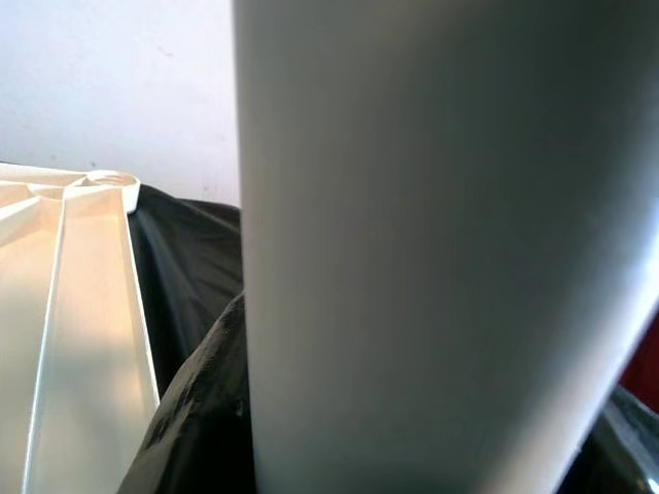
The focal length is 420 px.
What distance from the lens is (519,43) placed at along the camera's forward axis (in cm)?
4.3

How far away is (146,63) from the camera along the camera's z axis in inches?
19.72

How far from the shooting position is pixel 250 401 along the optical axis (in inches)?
2.48

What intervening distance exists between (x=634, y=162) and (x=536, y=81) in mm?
15

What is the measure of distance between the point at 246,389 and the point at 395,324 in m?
0.03

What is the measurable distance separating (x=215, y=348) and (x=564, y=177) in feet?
0.18

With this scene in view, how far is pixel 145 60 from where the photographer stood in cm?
49.9

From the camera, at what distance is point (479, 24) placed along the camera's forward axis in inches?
1.68

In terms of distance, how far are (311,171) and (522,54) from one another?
26mm

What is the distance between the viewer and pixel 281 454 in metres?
0.06

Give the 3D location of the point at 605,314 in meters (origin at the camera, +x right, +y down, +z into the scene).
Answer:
(0.037, 0.010, 0.056)

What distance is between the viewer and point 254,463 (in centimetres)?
6.5

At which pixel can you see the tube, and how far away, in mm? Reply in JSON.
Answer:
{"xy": [434, 247], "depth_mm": 50}

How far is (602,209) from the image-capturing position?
0.05 meters

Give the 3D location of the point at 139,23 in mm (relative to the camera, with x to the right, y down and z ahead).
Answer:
(-222, -256, 481)
